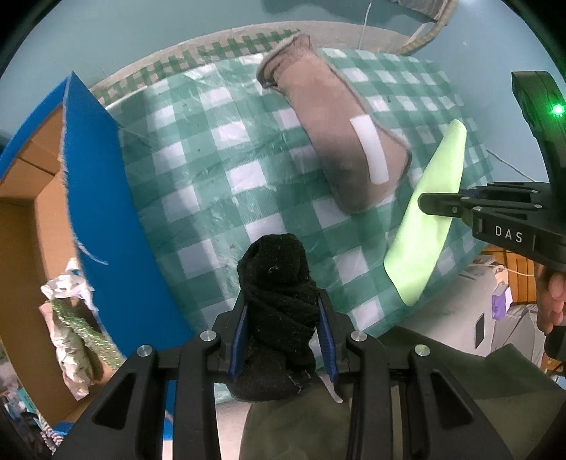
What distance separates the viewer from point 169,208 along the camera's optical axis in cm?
19.0

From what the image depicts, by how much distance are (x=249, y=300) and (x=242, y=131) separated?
0.590 ft

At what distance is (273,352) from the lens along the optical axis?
3.53 inches

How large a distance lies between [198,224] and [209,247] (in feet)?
0.08

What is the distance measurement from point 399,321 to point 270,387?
0.20 metres

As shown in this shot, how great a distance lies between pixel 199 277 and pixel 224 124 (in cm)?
16.0

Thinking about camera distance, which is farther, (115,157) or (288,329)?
(115,157)

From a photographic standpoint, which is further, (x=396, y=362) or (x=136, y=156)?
(x=136, y=156)

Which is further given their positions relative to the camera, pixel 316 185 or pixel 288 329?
pixel 316 185

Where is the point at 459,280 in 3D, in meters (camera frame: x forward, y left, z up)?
(0.583, -0.646, -0.154)

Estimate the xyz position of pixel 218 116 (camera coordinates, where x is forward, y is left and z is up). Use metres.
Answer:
(0.203, 0.070, 0.134)

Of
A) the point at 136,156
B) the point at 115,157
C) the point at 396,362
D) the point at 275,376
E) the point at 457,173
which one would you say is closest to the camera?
the point at 396,362

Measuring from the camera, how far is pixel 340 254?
211 mm

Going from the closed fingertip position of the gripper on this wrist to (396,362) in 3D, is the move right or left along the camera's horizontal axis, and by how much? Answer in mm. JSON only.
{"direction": "right", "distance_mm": 43}

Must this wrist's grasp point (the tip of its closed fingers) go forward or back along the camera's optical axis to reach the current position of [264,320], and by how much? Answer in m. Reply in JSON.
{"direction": "back", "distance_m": 0.038}

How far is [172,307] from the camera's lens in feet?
0.56

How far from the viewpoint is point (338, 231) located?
21.2 cm

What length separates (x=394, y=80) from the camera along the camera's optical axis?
248 millimetres

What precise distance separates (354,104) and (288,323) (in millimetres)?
198

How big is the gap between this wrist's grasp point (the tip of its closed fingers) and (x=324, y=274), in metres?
0.09

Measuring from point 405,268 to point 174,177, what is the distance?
250 millimetres

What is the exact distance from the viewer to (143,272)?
14.5 centimetres

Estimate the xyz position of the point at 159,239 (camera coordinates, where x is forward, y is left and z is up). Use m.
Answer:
(0.186, 0.118, -0.001)

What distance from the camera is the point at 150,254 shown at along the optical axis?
0.581ft

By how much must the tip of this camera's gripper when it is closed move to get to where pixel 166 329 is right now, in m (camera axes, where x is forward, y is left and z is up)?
(0.006, 0.087, -0.034)

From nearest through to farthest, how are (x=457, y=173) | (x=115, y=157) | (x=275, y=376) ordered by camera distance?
(x=275, y=376)
(x=457, y=173)
(x=115, y=157)

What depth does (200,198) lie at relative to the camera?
0.20 metres
